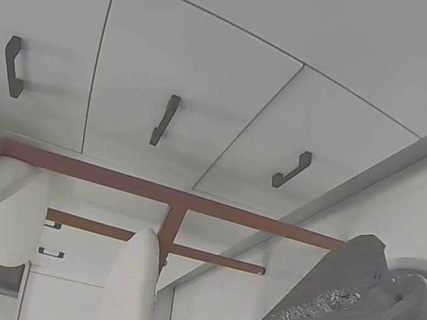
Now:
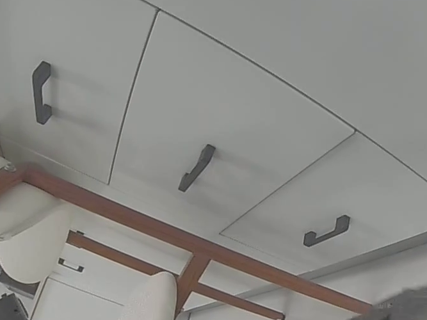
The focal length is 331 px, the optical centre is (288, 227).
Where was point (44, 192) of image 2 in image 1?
[23, 162]
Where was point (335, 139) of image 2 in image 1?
[288, 75]
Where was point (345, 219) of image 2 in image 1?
[307, 155]
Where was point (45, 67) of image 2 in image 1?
[16, 41]
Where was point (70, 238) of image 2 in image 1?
[50, 215]
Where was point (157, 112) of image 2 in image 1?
[124, 70]
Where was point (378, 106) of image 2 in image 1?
[321, 40]
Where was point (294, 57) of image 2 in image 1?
[242, 2]
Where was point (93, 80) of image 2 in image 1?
[62, 47]
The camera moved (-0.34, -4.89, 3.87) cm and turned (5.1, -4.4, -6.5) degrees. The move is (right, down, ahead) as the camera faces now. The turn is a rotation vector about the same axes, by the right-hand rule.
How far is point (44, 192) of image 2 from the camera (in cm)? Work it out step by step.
Same point in image 1: (23, 162)
Lens distortion: too large to triangulate
Estimated depth ≈ 38.8 cm
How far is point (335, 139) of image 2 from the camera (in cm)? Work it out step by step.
Same point in image 1: (288, 75)
Lens distortion: too large to triangulate
Estimated depth ≈ 34.3 cm
